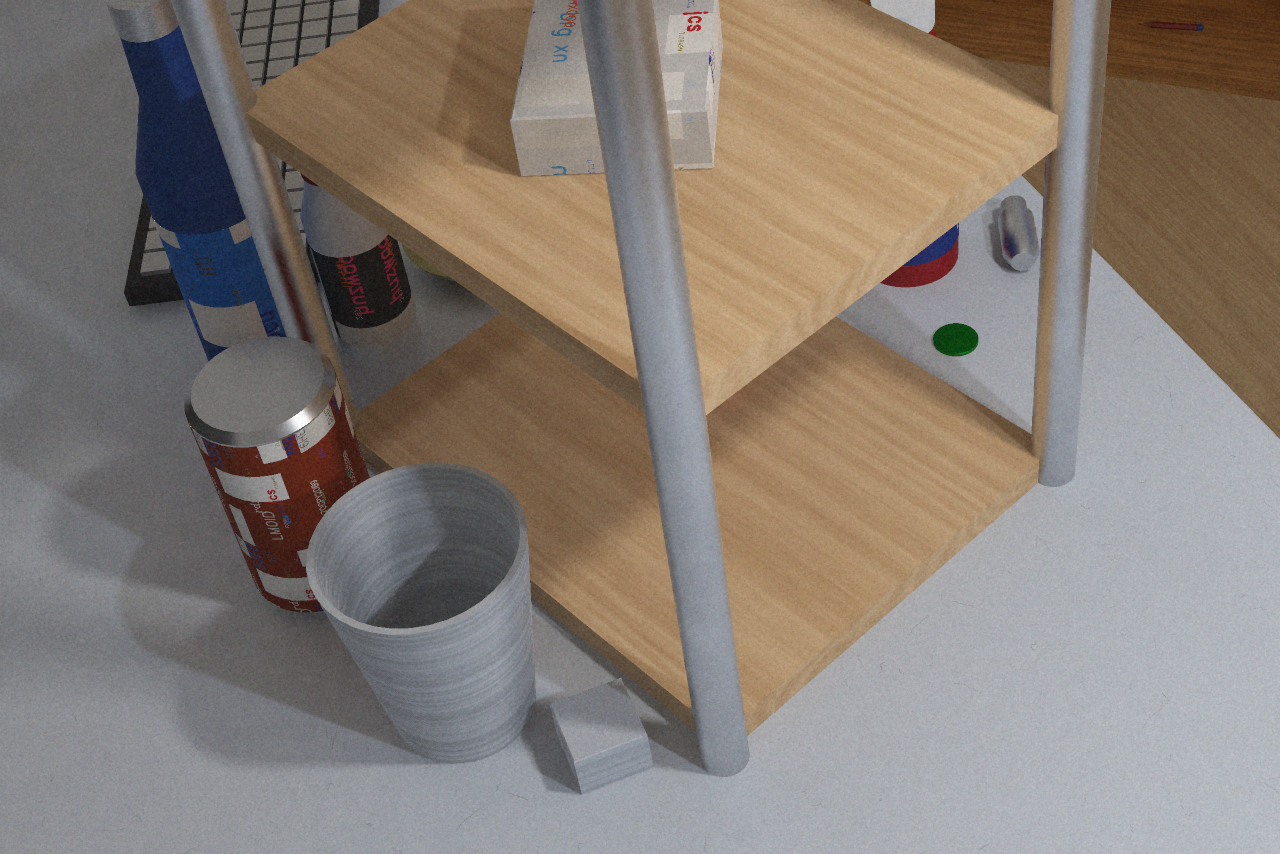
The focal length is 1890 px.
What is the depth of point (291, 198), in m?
1.07
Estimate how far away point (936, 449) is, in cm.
88.2
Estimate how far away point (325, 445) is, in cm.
81.0
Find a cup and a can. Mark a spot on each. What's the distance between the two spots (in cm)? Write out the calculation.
Cup: at (429, 575), depth ≈ 81.9 cm
Can: at (275, 454), depth ≈ 79.5 cm
Gap in the image plane ≈ 8.2 cm
Depth gap = 81.9 - 79.5 = 2.4 cm
Total distance = √(gap in the image plane² + depth gap²) = √(8.2² + 2.4²) = 8.5 cm
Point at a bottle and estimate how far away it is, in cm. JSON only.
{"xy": [360, 281], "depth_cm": 94.4}
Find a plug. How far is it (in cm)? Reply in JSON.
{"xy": [1018, 233], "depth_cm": 97.4}
